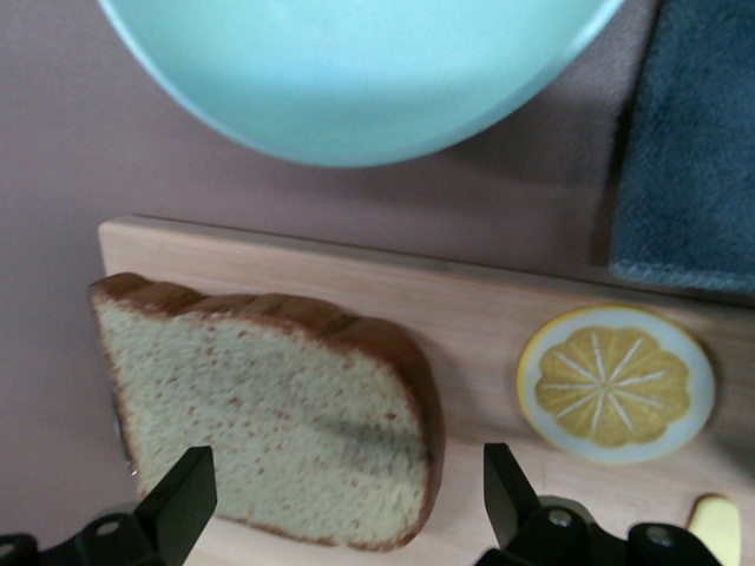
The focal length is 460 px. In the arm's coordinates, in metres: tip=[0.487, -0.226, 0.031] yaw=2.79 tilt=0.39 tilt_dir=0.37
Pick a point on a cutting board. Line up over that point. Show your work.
Cutting board: at (473, 317)
Where the gripper would land: (355, 439)
Offset right in the picture ≈ 0.038 m
Offset up in the picture ≈ 0.047 m
Picture right, in the arm's axes = (cos(yaw), sin(yaw)) = (cos(2.79), sin(2.79)) = (-0.939, 0.344)
Picture up, in the arm's axes = (-sin(yaw), cos(yaw)) = (-0.344, -0.939)
Move = offset right · picture right + offset up · picture up = 0.038 · (-0.939, 0.344) + 0.047 · (-0.344, -0.939) = (-0.052, -0.031) m
Target = tip + move = (0.487, -0.226) + (-0.052, -0.031) = (0.435, -0.257) m
Distance to move = √((-0.052)² + (-0.031)²) = 0.061 m
Lined up before the move (within 0.02 m)? 0.061 ≥ 0.02, so no
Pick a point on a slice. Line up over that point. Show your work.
Slice: at (310, 397)
Where the gripper would land: (355, 439)
Offset right in the picture ≈ -0.017 m
Offset up in the picture ≈ 0.015 m
Picture right, in the arm's axes = (cos(yaw), sin(yaw)) = (cos(2.79), sin(2.79)) = (-0.939, 0.344)
Picture up, in the arm's axes = (-sin(yaw), cos(yaw)) = (-0.344, -0.939)
Move = offset right · picture right + offset up · picture up = -0.017 · (-0.939, 0.344) + 0.015 · (-0.344, -0.939) = (0.011, -0.020) m
Target = tip + move = (0.487, -0.226) + (0.011, -0.020) = (0.498, -0.246) m
Distance to move = √(0.011² + (-0.020)²) = 0.023 m
Lined up before the move (within 0.02 m)? 0.023 ≥ 0.02, so no
